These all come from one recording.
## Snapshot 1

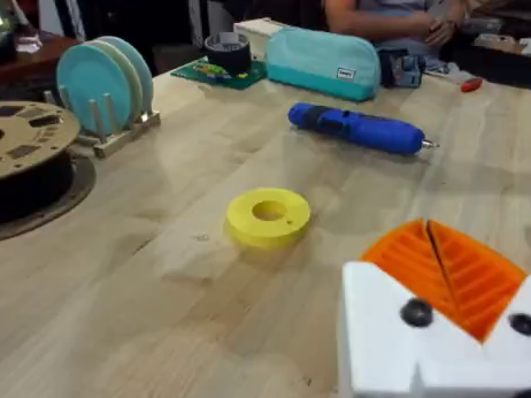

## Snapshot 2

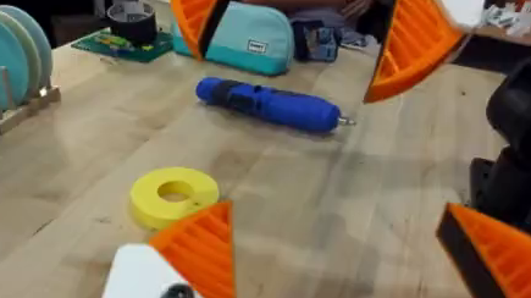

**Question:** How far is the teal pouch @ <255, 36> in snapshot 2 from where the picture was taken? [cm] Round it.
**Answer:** Approximately 75 cm.

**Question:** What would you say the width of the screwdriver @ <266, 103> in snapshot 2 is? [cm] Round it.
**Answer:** Approximately 5 cm.

